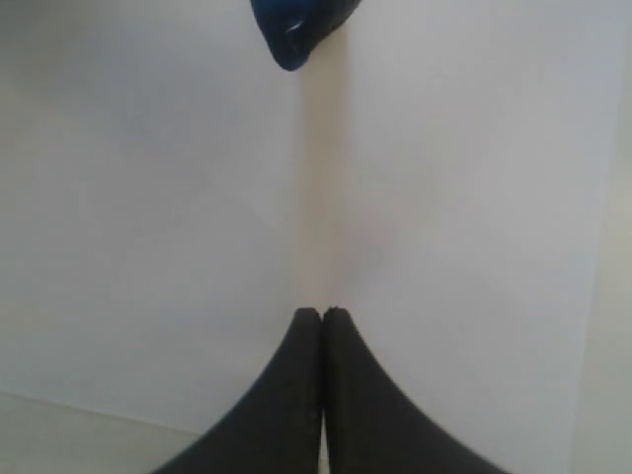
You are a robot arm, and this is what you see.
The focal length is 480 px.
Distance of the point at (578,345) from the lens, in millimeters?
Depth: 174 millimeters.

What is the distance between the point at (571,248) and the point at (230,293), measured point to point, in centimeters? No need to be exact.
Around 13 centimeters.

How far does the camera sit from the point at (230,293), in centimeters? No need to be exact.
Roughly 13 centimeters.

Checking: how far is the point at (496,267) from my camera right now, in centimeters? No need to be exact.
The camera is 17 centimeters from the point at (496,267).

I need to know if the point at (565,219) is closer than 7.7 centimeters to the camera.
no

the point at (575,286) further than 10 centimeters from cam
yes

